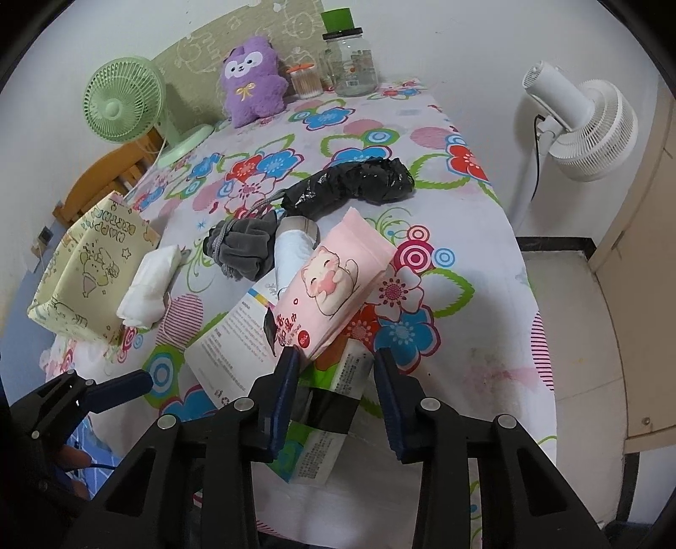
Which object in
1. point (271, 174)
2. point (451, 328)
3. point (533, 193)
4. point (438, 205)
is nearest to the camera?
point (451, 328)

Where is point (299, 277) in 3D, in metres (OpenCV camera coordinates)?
(-0.018, -0.006, 0.131)

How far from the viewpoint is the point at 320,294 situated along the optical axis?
0.12 m

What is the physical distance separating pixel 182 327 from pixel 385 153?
267 mm

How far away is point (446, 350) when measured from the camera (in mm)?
139

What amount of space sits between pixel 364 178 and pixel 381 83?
0.41m

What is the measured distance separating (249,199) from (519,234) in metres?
1.02

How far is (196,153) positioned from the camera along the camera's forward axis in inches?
17.29

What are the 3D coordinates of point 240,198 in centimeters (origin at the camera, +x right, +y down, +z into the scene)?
(-11.0, -10.5, 27.4)

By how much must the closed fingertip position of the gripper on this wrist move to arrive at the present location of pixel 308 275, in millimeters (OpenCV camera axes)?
(-15, -43, -2)

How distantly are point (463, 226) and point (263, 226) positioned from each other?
15.4 centimetres

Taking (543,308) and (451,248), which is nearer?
(451,248)

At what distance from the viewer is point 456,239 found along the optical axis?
6.92 inches

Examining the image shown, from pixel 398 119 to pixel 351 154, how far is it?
0.367 ft

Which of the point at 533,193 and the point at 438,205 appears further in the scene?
the point at 533,193

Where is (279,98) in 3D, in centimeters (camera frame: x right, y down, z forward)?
(-11.3, -38.0, 40.8)

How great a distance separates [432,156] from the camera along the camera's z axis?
0.24 metres

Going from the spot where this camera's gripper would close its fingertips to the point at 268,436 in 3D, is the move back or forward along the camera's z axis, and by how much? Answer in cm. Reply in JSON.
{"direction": "back", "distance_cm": 6.1}

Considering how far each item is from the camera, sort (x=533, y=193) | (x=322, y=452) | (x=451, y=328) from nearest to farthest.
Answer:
1. (x=322, y=452)
2. (x=451, y=328)
3. (x=533, y=193)

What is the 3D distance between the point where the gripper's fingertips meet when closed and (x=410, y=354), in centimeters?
4.4

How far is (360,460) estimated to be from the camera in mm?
118

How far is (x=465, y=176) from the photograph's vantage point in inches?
8.25

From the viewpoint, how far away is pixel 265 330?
0.15 m

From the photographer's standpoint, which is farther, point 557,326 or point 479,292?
point 557,326

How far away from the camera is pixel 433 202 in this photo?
7.86 inches

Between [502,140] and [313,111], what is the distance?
529 mm

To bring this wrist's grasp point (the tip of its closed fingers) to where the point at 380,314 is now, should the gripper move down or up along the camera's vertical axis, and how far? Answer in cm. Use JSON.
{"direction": "up", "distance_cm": 2.1}
